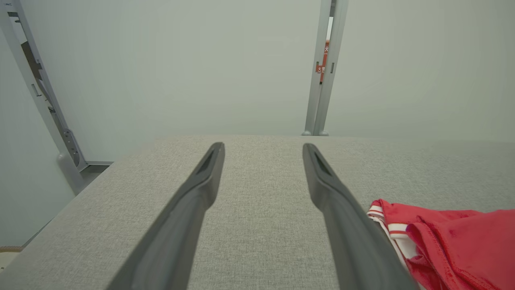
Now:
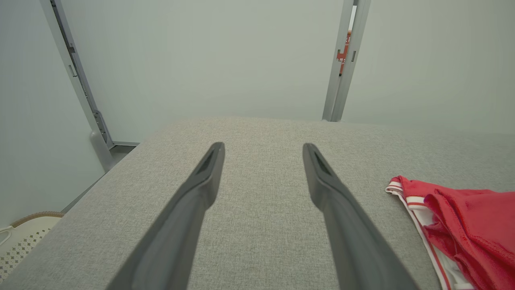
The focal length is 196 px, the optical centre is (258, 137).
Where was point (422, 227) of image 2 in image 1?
[405, 259]
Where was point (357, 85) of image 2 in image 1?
[337, 97]
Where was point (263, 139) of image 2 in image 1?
[239, 160]
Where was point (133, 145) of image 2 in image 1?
[107, 164]
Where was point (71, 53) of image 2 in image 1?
[38, 70]
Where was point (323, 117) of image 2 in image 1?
[305, 131]
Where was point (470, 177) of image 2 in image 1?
[453, 194]
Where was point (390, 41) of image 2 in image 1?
[366, 53]
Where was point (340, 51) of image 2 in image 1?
[319, 63]
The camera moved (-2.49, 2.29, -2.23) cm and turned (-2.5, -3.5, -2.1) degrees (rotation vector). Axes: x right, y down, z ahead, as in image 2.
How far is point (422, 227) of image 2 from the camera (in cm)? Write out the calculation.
Match in image 1: (405, 259)
Lens distortion: too large to triangulate
Depth ≈ 21.4 cm
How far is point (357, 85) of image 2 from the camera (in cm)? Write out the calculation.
Match in image 1: (337, 97)
Lens distortion: small
Without the rotation = (337, 97) rotated by (2.5, 3.5, 2.1) degrees = (354, 90)
Disparity in y = 90 - 85 = 5 px, too small to triangulate
Depth ≈ 72.4 cm
